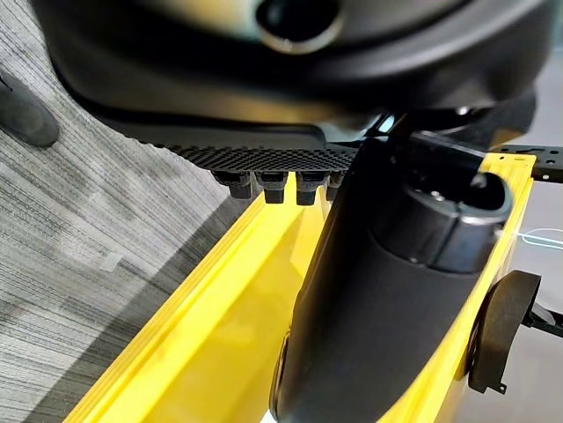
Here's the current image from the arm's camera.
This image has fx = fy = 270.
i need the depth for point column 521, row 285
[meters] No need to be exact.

Point column 521, row 285 sits about 0.38 meters away.

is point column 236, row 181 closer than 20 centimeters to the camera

Yep.

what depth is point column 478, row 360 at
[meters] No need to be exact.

0.37 meters or so.

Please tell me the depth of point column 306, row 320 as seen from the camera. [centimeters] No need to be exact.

Somewhere near 8 centimeters.

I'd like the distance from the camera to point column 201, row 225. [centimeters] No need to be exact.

68 centimeters, roughly.

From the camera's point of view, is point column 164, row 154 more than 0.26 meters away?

Yep.

